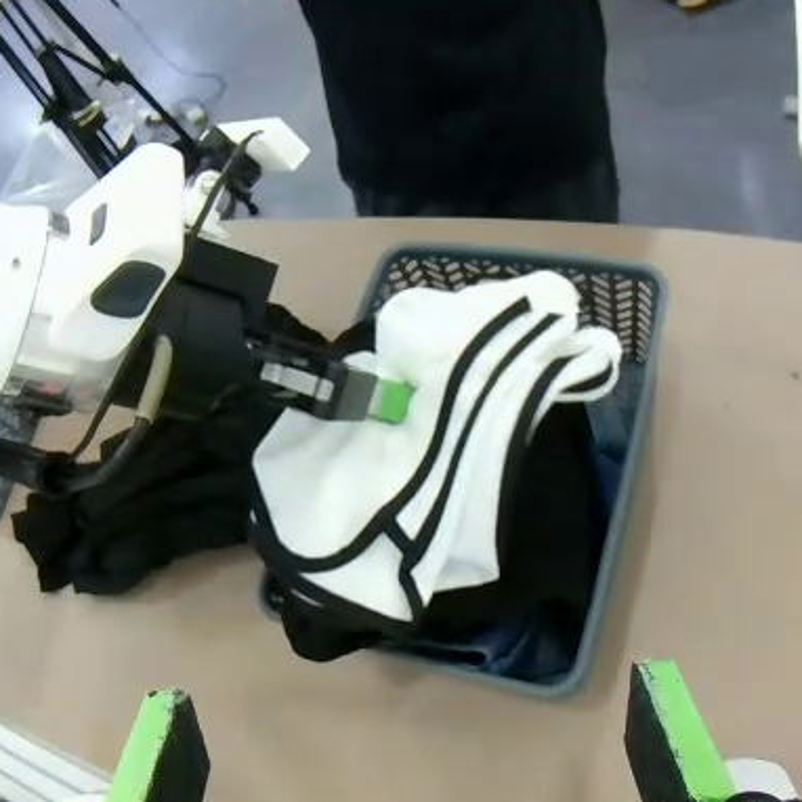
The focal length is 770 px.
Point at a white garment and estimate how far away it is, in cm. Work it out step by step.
Pixel: (494, 353)
Edge pixels: (323, 602), (520, 277)
Apparent size = sqrt((520 - 323)^2 + (602 - 277)^2) = 380 px
Actual size ≈ 22.2 cm
Depth = focal length * actual size / apparent size = 770 * 22.2 / 380 = 45.0 cm
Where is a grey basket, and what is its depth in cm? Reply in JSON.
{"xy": [620, 292], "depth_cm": 54.0}
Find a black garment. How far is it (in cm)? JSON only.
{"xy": [460, 80], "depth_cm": 70.3}
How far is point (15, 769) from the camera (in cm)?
80.1
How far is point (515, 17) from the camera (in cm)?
63.8
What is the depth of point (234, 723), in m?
0.60
